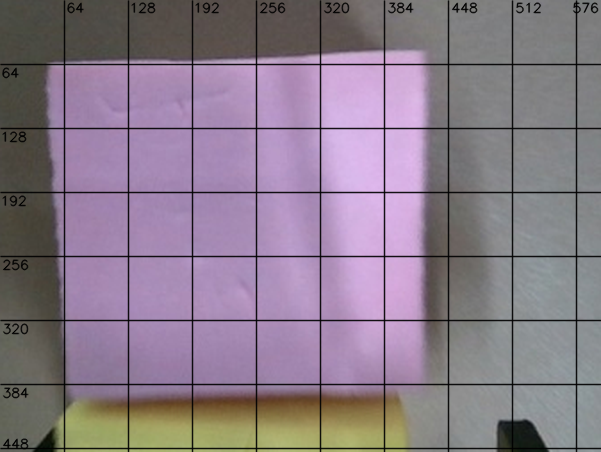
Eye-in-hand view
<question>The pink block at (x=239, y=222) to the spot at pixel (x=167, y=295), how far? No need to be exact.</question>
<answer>I get 2 centimeters.</answer>
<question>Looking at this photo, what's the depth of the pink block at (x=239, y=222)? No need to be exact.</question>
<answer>I'd estimate 12 centimeters.</answer>
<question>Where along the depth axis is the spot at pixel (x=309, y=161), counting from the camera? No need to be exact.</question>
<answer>The camera is 11 centimeters from the spot at pixel (x=309, y=161).</answer>
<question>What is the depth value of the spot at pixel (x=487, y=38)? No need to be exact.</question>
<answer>I'd estimate 16 centimeters.</answer>
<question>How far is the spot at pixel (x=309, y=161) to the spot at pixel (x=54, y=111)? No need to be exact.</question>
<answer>Close to 4 centimeters.</answer>
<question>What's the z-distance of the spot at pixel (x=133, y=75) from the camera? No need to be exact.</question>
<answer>Estimated at 11 centimeters.</answer>
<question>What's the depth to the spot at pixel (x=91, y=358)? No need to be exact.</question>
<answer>12 centimeters from the camera.</answer>
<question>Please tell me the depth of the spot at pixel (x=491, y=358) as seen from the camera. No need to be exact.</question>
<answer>It's 18 centimeters away.</answer>
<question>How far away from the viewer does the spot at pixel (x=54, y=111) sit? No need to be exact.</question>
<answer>I'd say 11 centimeters.</answer>
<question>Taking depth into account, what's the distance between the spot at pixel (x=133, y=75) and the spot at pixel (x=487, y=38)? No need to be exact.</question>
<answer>Close to 9 centimeters.</answer>
